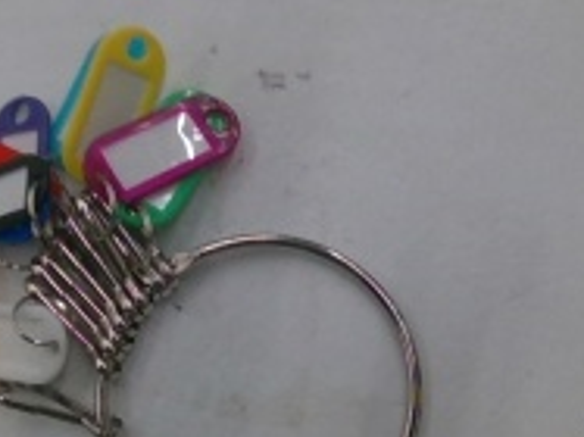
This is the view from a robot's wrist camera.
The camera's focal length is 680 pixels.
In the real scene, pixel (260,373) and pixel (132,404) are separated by 38 millimetres, point to point.
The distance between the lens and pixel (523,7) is 208 millimetres.
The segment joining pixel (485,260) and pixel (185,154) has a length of 88 millimetres.
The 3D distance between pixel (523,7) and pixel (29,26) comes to 153 millimetres.
